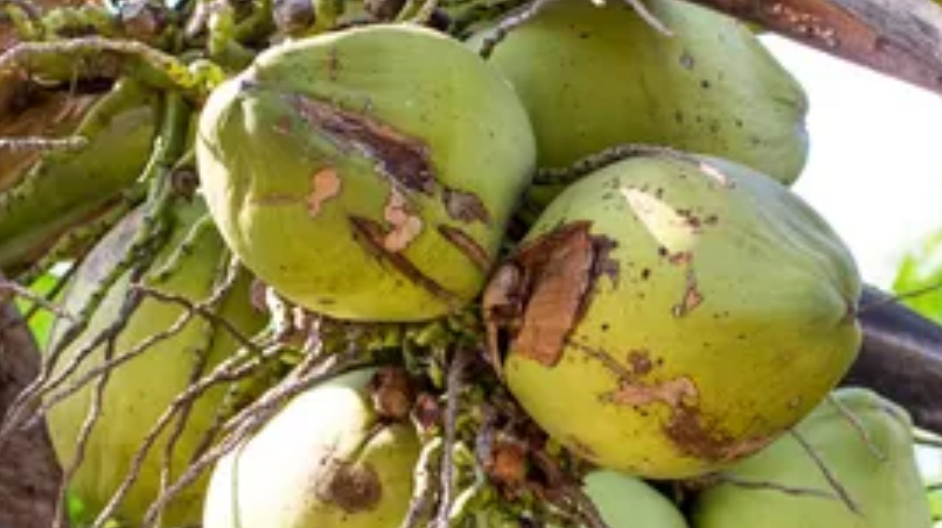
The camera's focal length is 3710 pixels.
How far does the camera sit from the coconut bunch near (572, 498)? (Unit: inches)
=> About 86.6 inches.
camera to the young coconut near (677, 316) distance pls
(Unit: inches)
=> About 82.9 inches.
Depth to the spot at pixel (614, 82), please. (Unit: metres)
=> About 2.286 metres.
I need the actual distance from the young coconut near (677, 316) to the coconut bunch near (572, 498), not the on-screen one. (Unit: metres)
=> About 0.152 metres.
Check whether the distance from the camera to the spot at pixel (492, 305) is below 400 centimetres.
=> Yes.
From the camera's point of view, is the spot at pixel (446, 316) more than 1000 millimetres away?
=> Yes.
